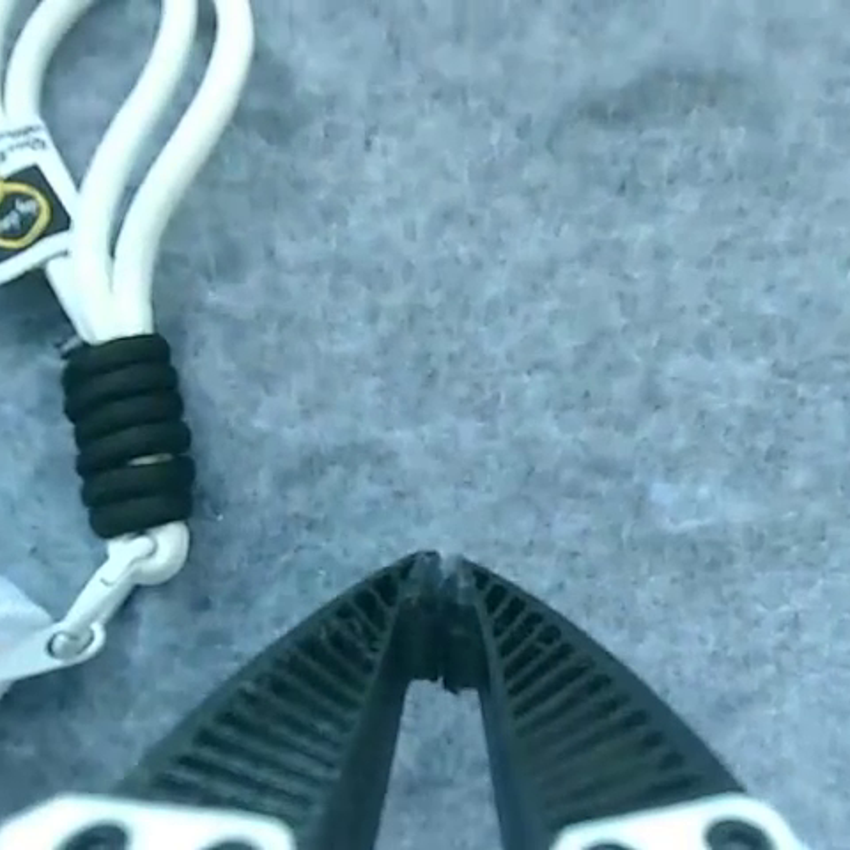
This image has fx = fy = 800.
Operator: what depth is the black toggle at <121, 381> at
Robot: Approximately 12.8 centimetres.
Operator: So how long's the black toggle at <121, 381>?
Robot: Probably 3.0 centimetres.
